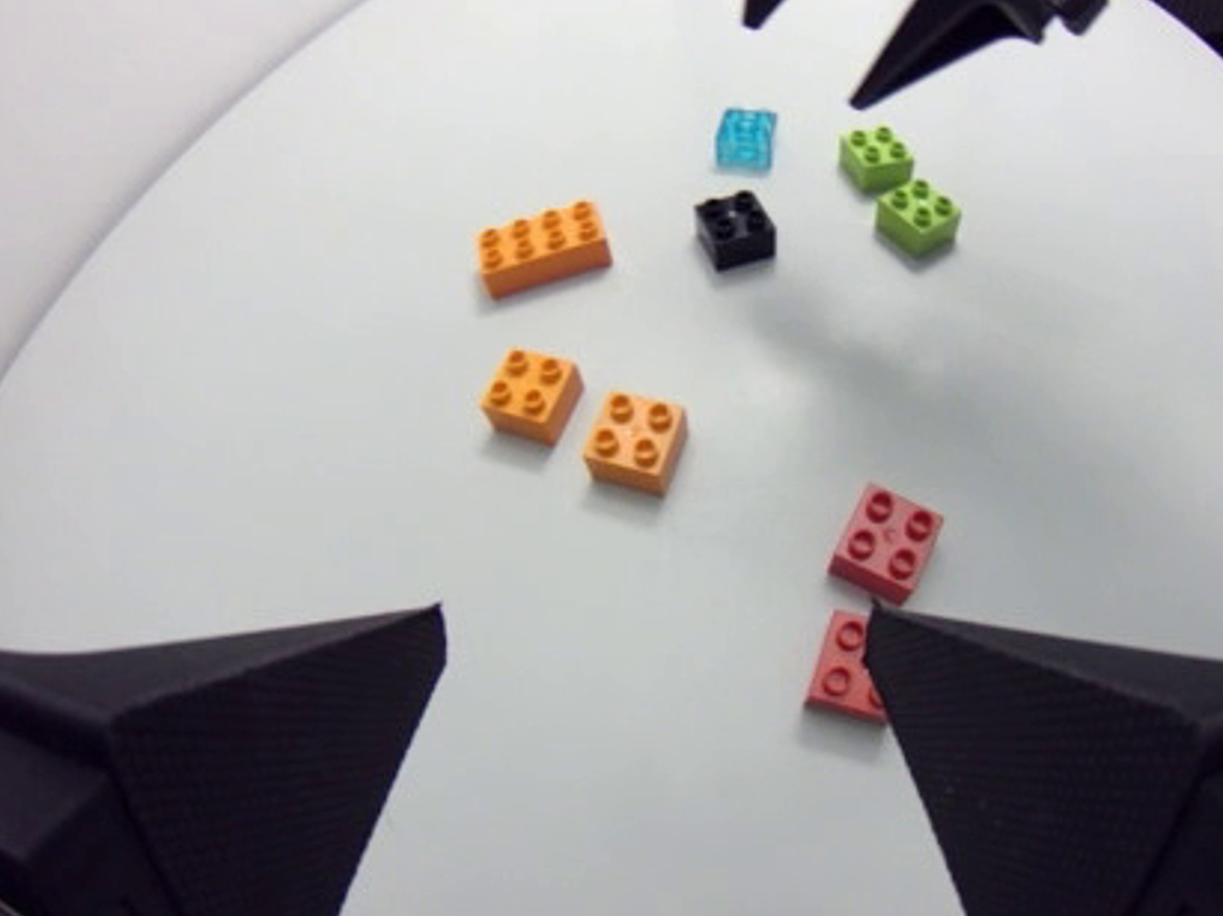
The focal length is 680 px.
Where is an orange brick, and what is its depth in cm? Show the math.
Location: (551, 245)
Endpoints: (481, 265), (601, 230)
Size in pixels = √((601 - 481)² + (265 - 230)²) = 125 px
True size ≈ 6.0 cm
Depth = focal length · true size / size in pixels = 680 · 6.0 / 125 = 32.6 cm
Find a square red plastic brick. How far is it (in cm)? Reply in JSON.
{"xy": [882, 548], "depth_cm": 22.3}
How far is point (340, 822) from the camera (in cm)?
7.1
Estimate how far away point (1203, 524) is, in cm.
22.1
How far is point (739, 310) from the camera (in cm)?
30.4
